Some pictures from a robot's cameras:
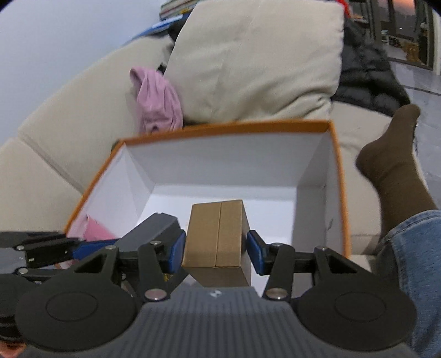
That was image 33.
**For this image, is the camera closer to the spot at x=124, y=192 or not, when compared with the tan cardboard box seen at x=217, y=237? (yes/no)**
no

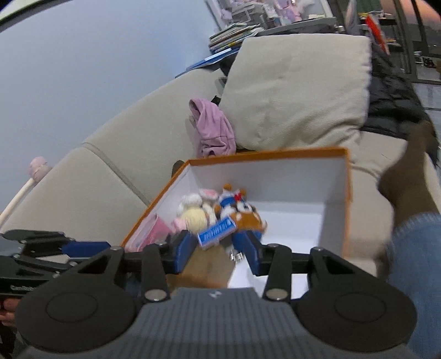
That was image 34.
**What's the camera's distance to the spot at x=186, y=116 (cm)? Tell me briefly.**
That's 60.7 cm.

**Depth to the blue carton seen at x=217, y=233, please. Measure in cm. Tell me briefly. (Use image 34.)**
I'd say 29.1 cm.

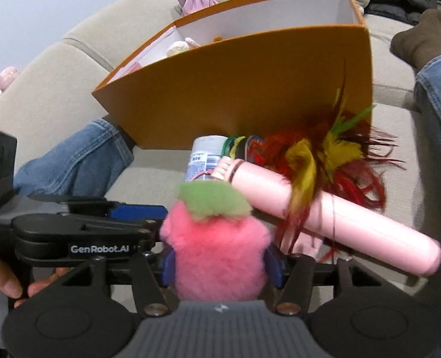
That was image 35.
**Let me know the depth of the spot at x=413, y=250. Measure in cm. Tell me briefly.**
The camera is 9.4 cm from the spot at x=413, y=250.

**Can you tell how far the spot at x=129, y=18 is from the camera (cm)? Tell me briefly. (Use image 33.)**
It's about 65.3 cm away.

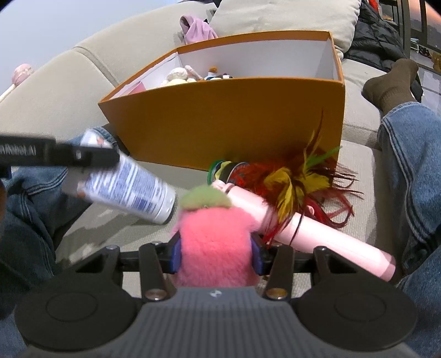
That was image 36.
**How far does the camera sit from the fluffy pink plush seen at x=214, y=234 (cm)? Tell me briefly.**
The depth is 10.5 cm.

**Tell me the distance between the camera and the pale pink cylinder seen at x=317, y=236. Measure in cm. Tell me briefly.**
13.4 cm from the camera.

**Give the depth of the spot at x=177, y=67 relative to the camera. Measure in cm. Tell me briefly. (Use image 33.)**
About 43.3 cm from the camera.

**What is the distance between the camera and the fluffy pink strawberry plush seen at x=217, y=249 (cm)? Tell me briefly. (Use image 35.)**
I'd say 9.9 cm.

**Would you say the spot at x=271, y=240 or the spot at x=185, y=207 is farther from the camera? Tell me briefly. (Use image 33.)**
That would be the spot at x=185, y=207.

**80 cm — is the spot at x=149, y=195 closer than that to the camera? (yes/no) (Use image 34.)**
yes

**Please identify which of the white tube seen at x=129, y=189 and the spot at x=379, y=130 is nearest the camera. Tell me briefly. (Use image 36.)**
Pretty sure it's the white tube seen at x=129, y=189.

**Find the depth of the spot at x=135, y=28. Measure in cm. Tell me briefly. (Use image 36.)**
Roughly 42.8 cm.

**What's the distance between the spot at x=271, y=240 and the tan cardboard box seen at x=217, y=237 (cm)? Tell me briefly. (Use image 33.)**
About 13.4 cm, straight-line.

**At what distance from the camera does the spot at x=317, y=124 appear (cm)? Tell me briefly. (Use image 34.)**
Somewhere near 39.1 cm.

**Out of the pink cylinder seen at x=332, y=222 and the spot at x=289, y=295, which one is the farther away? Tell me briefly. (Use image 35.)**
The more distant is the pink cylinder seen at x=332, y=222.

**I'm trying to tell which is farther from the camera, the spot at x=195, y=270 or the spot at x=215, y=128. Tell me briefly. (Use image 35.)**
The spot at x=215, y=128 lies farther out.

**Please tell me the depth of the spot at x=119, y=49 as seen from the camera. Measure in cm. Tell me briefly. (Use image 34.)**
Approximately 63.8 cm.

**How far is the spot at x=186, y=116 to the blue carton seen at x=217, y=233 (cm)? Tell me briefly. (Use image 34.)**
The distance is about 43.2 cm.

